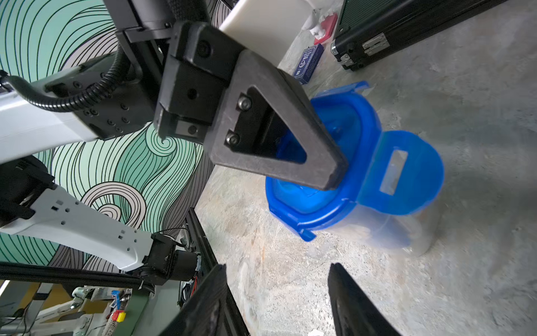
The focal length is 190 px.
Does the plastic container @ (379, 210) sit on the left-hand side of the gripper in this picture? No
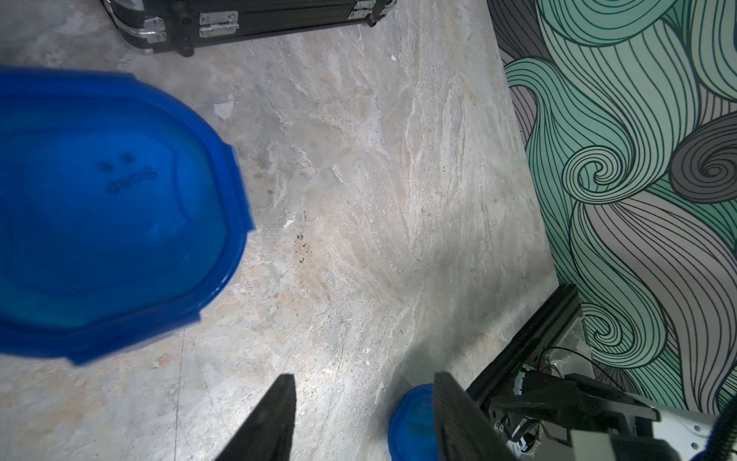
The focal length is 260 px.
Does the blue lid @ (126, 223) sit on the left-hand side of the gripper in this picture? Yes
